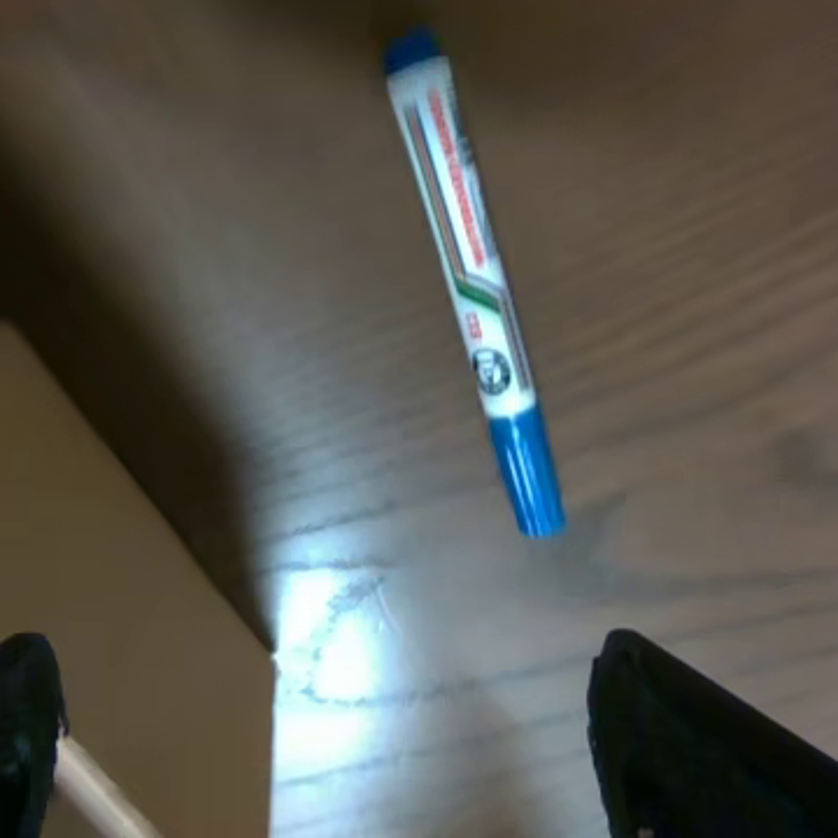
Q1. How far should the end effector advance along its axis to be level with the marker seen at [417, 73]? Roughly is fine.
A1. Approx. 13 centimeters.

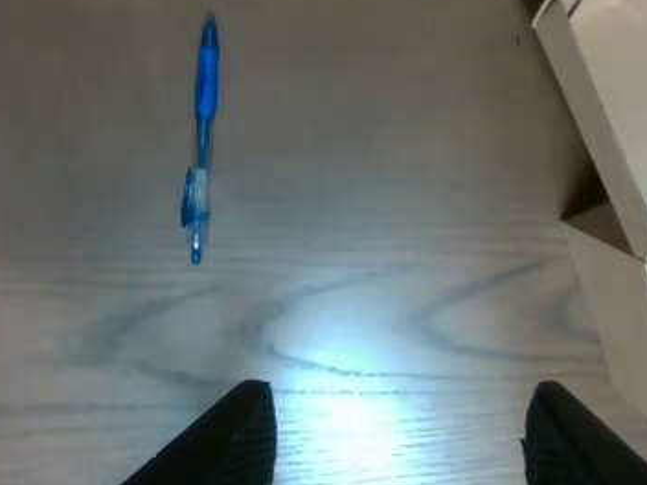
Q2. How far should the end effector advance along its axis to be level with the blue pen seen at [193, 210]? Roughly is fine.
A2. Approx. 25 centimeters.

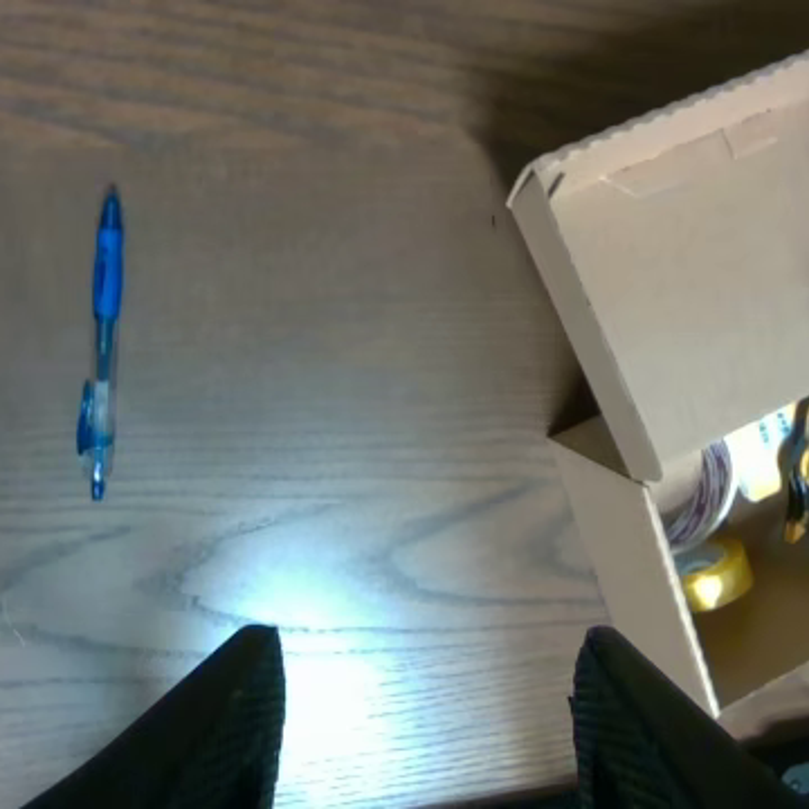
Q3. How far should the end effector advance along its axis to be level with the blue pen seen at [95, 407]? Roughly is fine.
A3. Approx. 24 centimeters.

